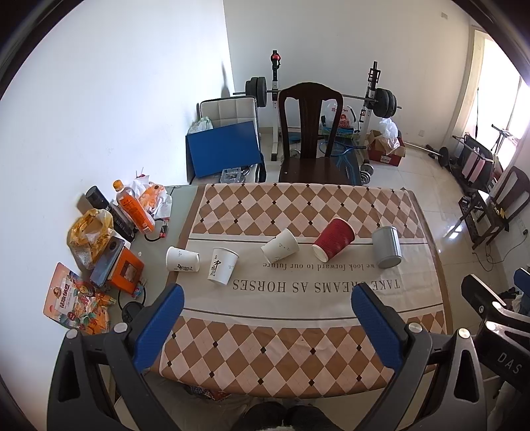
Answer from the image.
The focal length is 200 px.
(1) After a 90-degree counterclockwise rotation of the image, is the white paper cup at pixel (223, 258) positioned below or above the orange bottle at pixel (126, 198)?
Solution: above
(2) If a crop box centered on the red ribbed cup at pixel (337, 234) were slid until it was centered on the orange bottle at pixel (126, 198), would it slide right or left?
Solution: left
